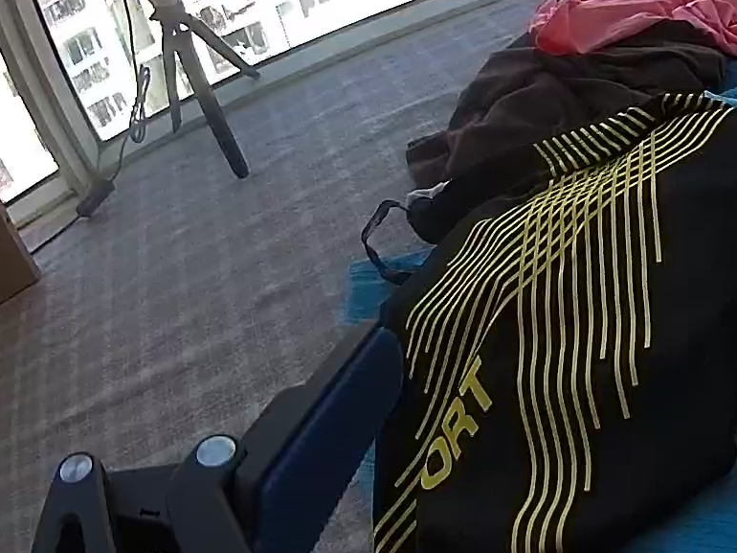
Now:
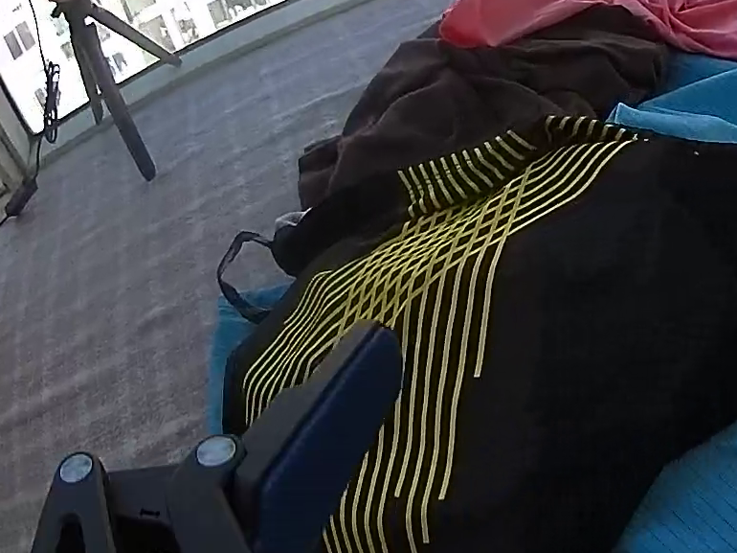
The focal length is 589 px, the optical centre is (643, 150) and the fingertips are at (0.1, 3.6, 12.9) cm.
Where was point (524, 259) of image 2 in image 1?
[672, 190]
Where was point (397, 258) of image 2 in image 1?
[560, 199]
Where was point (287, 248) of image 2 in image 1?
[426, 216]
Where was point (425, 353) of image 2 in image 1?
[600, 262]
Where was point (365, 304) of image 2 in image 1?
[541, 232]
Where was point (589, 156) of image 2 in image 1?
[703, 120]
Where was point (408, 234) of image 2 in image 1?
[555, 187]
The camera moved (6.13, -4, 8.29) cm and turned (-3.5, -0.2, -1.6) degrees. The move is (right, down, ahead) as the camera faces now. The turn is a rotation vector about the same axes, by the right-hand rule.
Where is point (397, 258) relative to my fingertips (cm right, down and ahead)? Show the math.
Match in image 1: (560, 199)
Lens distortion: too large to triangulate
Depth by eye ≈ 23.4 cm
Right of the camera ≈ -10.5 cm
Down from the camera ≈ 4.6 cm
From the fingertips = (right, down, depth) - fingertips = (-10.5, 4.6, 23.4) - (0.1, 3.6, 12.9) = (-10.6, 1.0, 10.5) cm
Between the fingers? no
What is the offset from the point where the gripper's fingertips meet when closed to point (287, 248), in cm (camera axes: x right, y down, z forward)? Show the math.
Match in image 1: (426, 216)
Lens distortion: too large to triangulate
Depth by eye ≈ 29.0 cm
Right of the camera ≈ -20.4 cm
Down from the camera ≈ 5.6 cm
From the fingertips = (right, down, depth) - fingertips = (-20.4, 5.6, 29.0) - (0.1, 3.6, 12.9) = (-20.5, 2.0, 16.1) cm
Between the fingers? no
